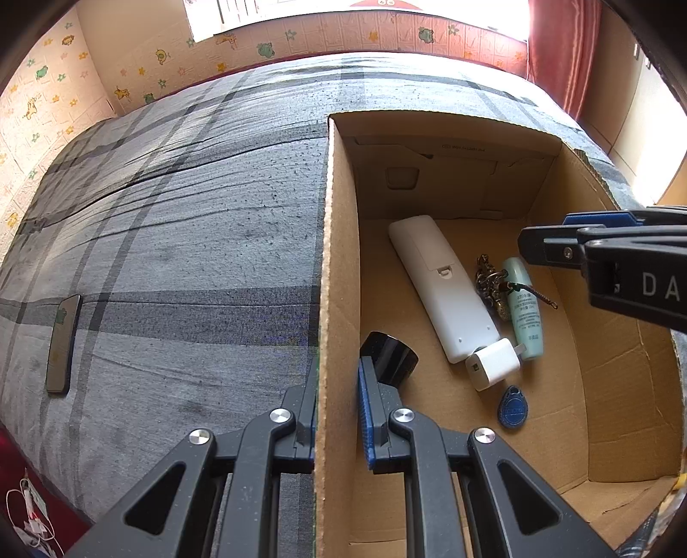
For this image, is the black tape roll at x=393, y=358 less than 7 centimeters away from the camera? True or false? false
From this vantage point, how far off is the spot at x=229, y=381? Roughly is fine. 0.19 meters
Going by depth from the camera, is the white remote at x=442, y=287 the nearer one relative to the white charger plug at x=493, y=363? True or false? false
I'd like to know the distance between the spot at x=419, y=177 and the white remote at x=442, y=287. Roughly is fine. 0.10 meters
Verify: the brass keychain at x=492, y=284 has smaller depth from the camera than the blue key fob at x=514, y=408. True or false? false
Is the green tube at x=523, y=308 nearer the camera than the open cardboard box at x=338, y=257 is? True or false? false
